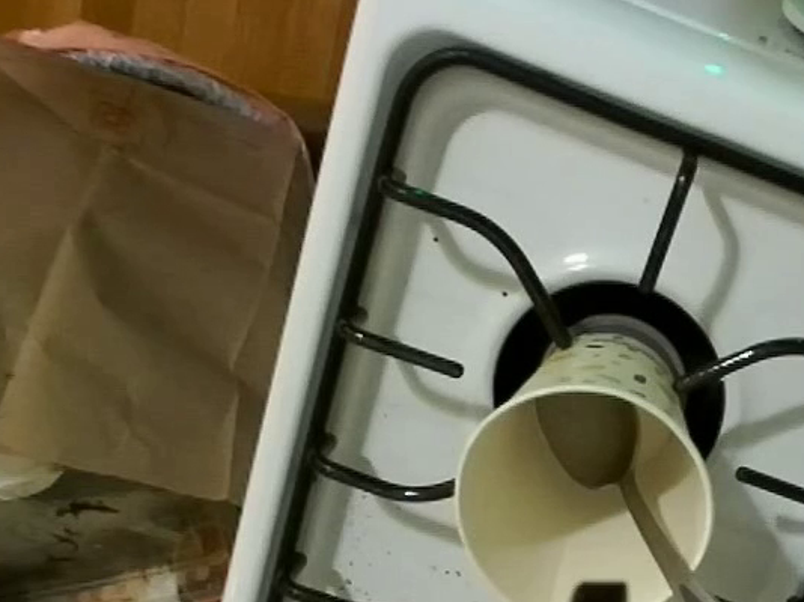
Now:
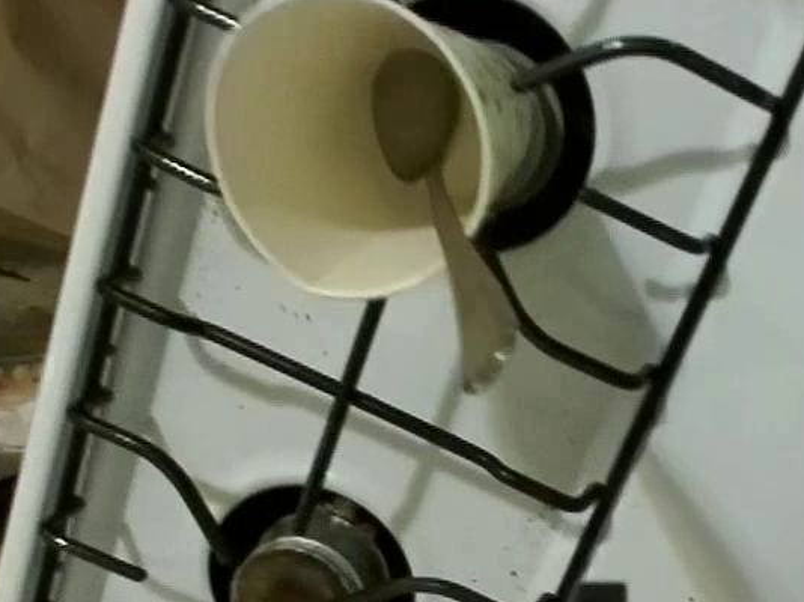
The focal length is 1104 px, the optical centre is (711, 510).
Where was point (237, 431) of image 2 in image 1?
out of view
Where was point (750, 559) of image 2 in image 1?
out of view
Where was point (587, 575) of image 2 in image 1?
out of view
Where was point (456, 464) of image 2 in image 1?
out of view
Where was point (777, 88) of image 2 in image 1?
out of view
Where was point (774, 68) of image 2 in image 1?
out of view
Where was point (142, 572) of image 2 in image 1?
out of view
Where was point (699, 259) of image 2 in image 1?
out of view
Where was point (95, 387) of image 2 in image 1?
out of view
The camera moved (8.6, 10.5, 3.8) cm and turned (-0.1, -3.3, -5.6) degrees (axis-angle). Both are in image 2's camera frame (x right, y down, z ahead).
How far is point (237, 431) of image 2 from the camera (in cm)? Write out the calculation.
In image 1: out of view, so can't triangulate
Depth ≈ 50.3 cm
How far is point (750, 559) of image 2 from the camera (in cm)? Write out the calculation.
In image 1: out of view, so can't triangulate
Depth ≈ 47.1 cm
